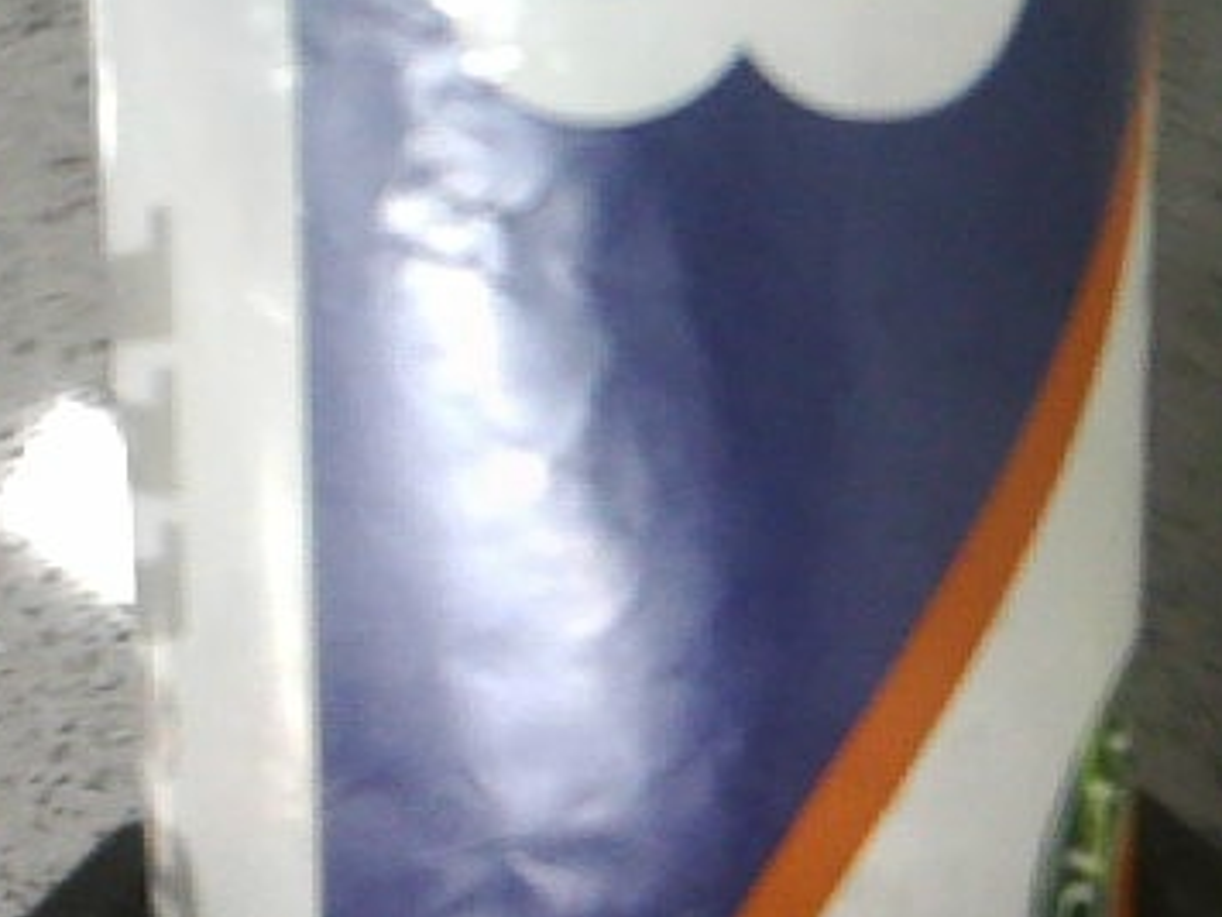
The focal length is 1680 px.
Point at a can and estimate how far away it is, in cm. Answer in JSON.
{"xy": [647, 544], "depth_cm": 8.0}
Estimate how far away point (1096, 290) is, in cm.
8.5
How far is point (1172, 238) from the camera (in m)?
0.198
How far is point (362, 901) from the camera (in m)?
0.083
